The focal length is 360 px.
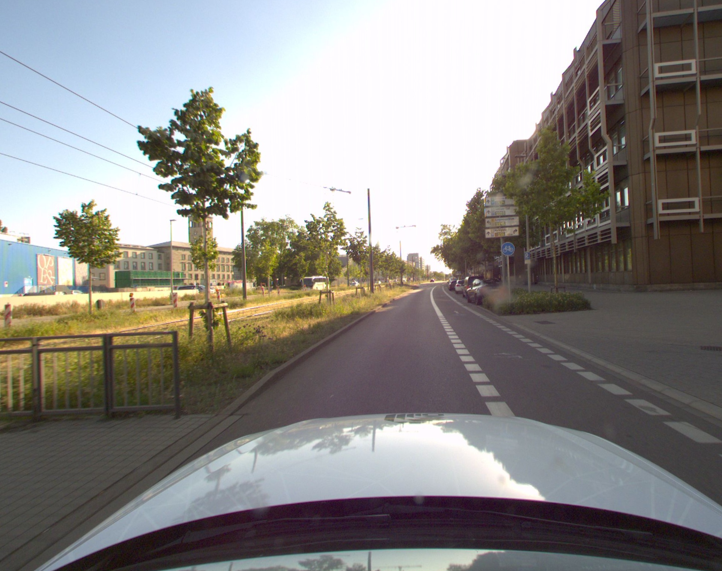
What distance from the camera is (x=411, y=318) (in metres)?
14.5

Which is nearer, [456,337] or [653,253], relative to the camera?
[456,337]

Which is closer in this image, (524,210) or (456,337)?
(456,337)

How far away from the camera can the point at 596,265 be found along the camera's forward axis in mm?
27176

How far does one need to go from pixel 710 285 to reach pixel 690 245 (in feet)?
8.79

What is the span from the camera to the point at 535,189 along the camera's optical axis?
51.2 feet

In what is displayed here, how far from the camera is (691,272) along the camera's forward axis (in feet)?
64.9

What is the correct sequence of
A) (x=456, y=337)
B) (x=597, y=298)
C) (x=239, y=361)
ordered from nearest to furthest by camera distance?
(x=239, y=361), (x=456, y=337), (x=597, y=298)

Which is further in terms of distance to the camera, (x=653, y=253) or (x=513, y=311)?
(x=653, y=253)

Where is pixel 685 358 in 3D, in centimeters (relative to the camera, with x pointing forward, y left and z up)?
(557, -559, -126)

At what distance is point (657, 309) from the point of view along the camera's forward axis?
12722mm

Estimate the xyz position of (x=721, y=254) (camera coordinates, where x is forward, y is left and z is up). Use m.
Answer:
(19.35, -22.04, 1.81)

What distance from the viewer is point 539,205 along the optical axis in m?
15.5

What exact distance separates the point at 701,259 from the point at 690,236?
1482mm

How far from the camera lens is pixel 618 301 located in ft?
55.5

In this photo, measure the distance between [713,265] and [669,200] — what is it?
16.5ft

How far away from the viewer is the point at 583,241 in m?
29.8

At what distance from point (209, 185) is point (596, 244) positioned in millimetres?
29493

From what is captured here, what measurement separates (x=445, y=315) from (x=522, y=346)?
25.9ft

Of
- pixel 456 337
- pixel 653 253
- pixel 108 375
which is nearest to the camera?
pixel 108 375

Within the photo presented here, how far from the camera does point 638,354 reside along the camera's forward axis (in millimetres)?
6122

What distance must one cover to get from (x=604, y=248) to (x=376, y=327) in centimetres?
2634

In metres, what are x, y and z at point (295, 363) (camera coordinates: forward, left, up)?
(6.77, 1.10, -1.36)
